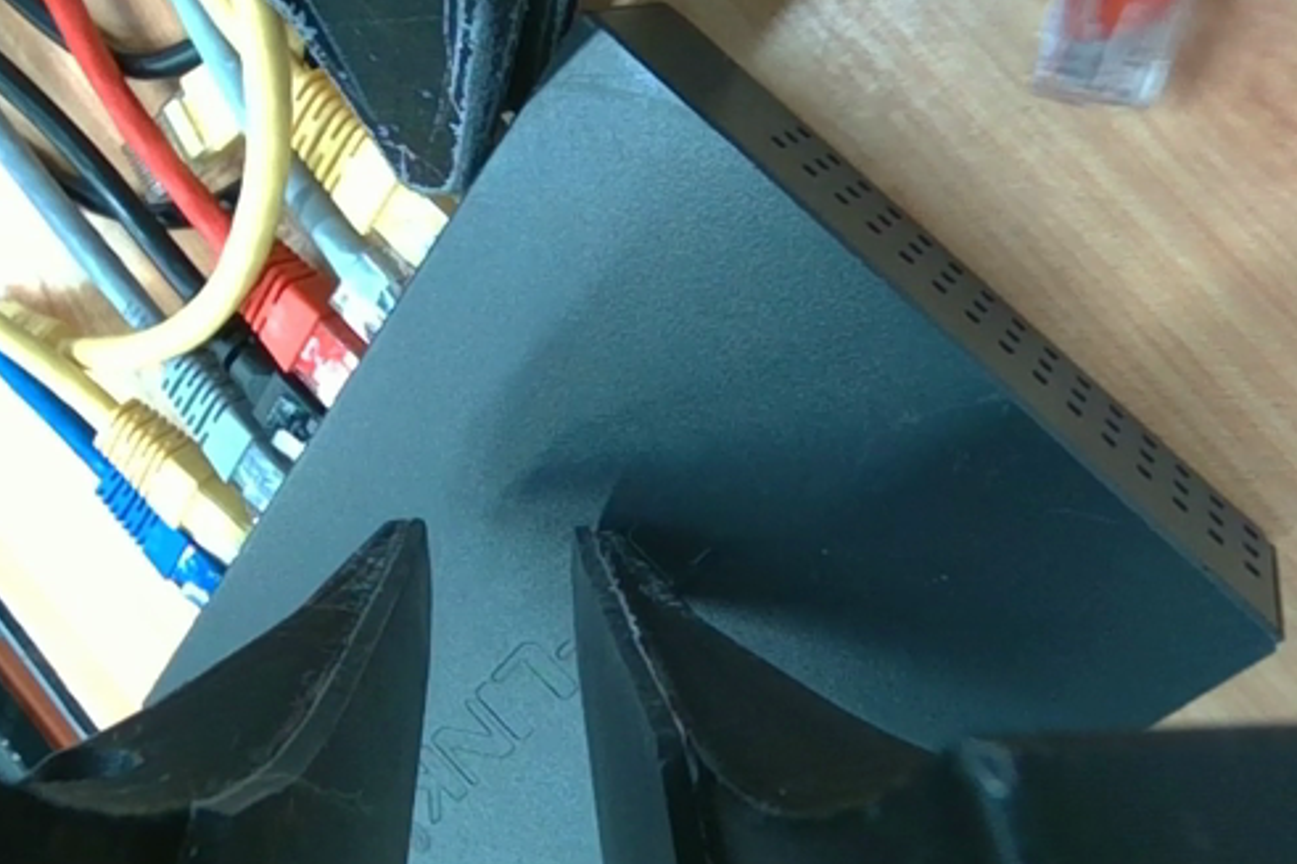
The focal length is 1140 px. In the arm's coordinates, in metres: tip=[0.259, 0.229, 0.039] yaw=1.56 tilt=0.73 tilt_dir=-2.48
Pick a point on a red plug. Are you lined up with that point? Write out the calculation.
Red plug: pixel (1121, 30)
Where the gripper would land if lowered vertically: (533, 535)
Gap right in the picture ≈ 0.060 m
Gap up in the picture ≈ 0.065 m
Picture right, in the arm's axes = (cos(yaw), sin(yaw)) = (cos(1.56), sin(1.56)) = (0.011, 1.000)
Picture up, in the arm's axes = (-sin(yaw), cos(yaw)) = (-1.000, 0.011)
Move = gap right × picture right + gap up × picture up = 0.060 × (0.011, 1.000) + 0.065 × (-1.000, 0.011) = (-0.064, 0.061) m
New position = tip + move = (0.259, 0.229) + (-0.064, 0.061) = (0.195, 0.290) m
Length of the move = √((-0.064)² + 0.061²) = 0.088 m
Lined up (within 0.02 m)? 0.088 ≥ 0.02, so no
